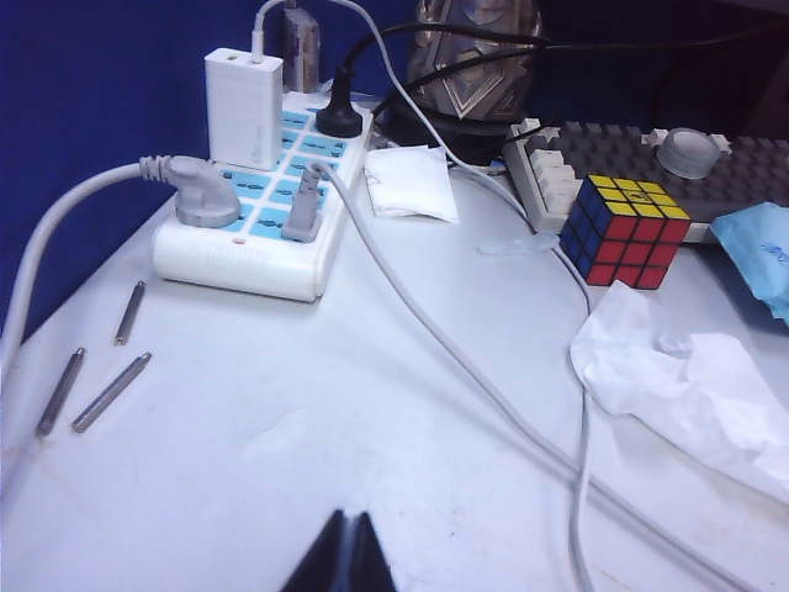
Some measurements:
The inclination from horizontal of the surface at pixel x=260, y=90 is 86 degrees.
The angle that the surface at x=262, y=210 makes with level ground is 1 degree.
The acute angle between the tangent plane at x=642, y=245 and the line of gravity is 0 degrees.
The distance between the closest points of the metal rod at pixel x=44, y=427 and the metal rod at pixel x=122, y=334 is 1.6 cm.
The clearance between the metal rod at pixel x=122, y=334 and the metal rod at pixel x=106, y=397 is 1.5 cm.
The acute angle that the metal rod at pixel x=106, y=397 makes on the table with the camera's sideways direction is 74 degrees.
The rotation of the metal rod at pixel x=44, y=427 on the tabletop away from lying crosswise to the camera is 85 degrees.
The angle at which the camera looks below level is 37 degrees.
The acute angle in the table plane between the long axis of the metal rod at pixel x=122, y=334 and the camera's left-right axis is 84 degrees.
